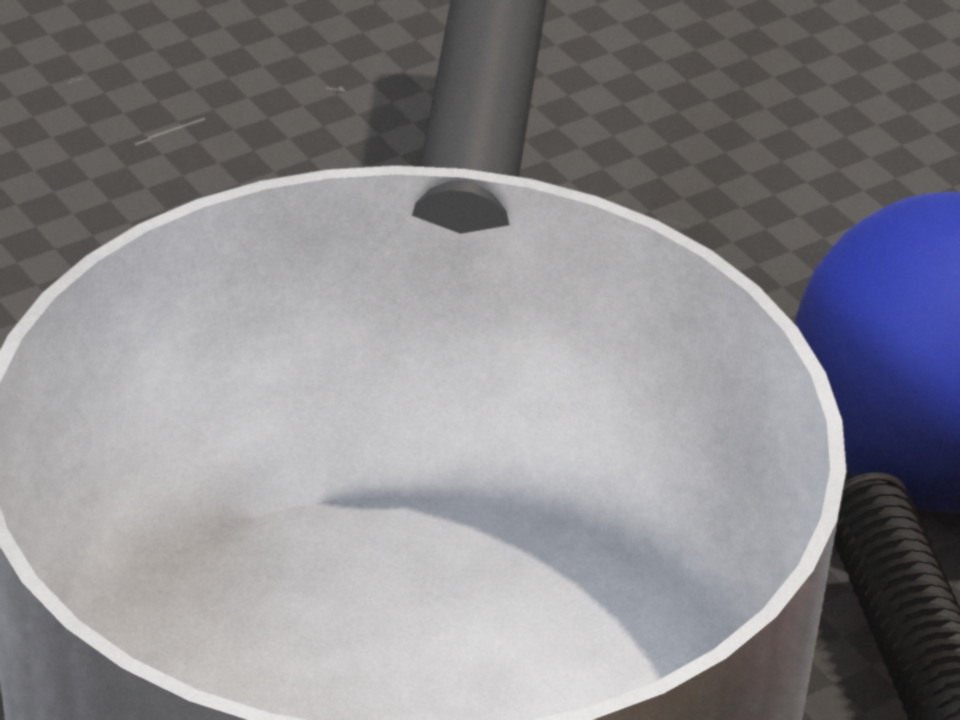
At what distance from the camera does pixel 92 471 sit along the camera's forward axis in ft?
2.357

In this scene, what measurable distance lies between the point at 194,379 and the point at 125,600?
0.175 feet

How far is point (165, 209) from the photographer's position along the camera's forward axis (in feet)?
2.821

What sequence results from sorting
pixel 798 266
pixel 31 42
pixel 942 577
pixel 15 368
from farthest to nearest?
1. pixel 31 42
2. pixel 798 266
3. pixel 942 577
4. pixel 15 368

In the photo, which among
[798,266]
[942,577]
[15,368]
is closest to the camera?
[15,368]

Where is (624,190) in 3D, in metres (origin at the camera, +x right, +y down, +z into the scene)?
(0.038, -0.044, 0.873)

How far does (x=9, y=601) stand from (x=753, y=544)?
17.1cm

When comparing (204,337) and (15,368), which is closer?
(15,368)

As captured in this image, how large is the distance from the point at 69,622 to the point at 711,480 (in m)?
0.172

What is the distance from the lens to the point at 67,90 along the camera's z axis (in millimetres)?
899

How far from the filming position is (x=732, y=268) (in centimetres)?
69.5

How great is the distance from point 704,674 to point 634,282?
0.132 meters

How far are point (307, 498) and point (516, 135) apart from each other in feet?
0.330

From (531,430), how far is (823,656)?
0.271 ft

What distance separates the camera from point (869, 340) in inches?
29.10

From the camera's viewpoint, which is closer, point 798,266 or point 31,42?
point 798,266

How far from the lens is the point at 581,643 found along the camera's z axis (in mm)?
738

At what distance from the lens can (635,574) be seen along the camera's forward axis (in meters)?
0.756

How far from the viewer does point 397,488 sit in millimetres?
771

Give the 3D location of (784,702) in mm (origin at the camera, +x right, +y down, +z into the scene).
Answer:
(59, 66, 645)

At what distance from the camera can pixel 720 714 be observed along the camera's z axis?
618 mm

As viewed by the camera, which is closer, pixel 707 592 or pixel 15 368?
pixel 15 368

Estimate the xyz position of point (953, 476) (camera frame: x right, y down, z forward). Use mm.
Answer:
(105, 26, 744)
